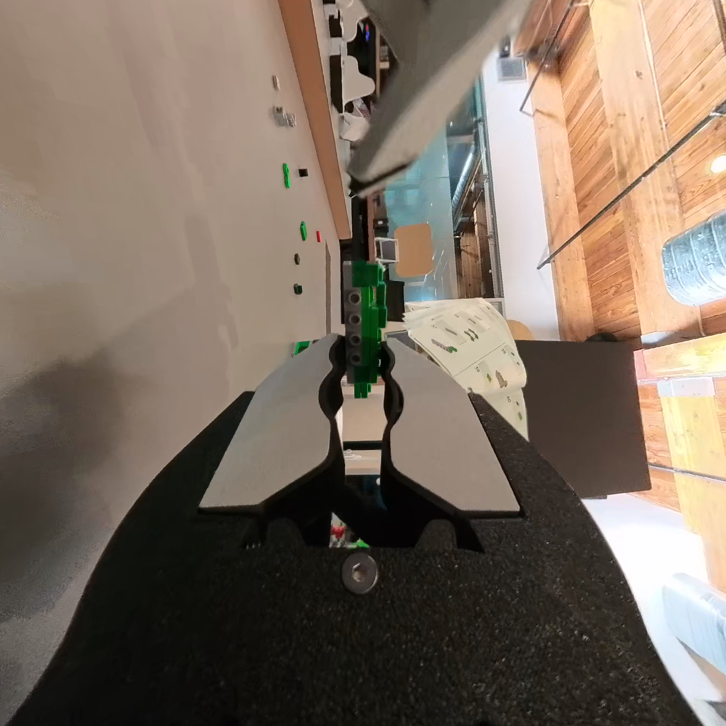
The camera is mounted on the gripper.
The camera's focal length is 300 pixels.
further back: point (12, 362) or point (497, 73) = Point (497, 73)
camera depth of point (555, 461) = 0.54 meters
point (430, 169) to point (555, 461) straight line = 4.99 meters
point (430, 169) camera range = 4.46 meters
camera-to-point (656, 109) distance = 2.84 meters
